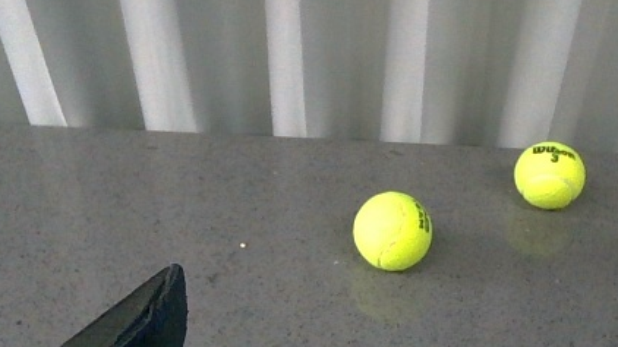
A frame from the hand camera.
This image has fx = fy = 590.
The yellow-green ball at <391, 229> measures 6.6 cm across.
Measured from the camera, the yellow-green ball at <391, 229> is 48.1 cm away.
